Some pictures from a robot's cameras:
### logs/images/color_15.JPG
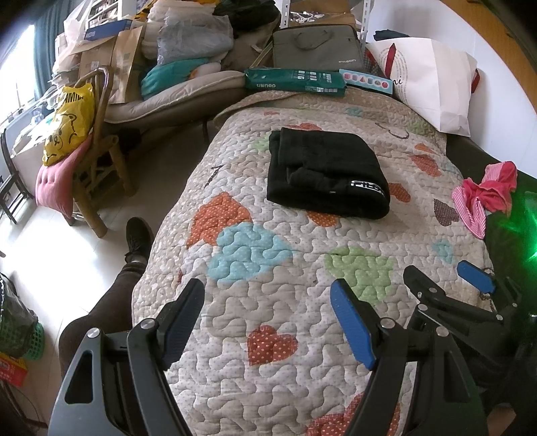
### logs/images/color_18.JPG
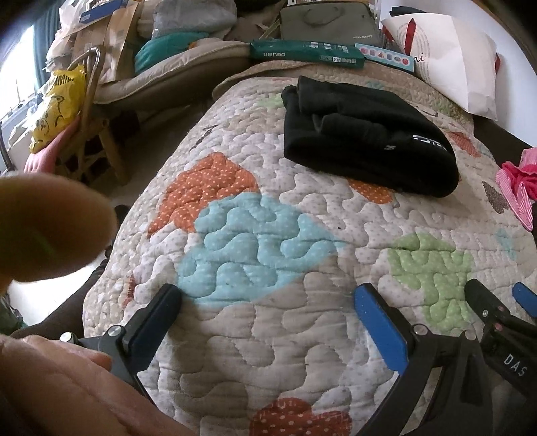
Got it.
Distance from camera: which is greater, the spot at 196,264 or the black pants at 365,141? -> the black pants at 365,141
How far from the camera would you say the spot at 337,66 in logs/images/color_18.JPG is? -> 0.428 meters
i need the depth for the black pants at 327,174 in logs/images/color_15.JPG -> 0.260 meters
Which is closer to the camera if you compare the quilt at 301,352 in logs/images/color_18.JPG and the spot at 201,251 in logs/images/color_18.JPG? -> the quilt at 301,352 in logs/images/color_18.JPG
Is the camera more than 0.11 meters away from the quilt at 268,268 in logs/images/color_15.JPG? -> yes
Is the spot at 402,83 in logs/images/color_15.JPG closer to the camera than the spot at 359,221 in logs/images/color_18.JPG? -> no
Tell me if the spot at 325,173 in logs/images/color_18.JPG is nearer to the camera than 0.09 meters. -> no
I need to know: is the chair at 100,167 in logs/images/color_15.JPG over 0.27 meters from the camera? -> yes
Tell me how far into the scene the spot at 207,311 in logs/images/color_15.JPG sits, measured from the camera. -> 0.191 meters
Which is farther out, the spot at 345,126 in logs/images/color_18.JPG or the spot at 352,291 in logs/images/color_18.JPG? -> the spot at 345,126 in logs/images/color_18.JPG
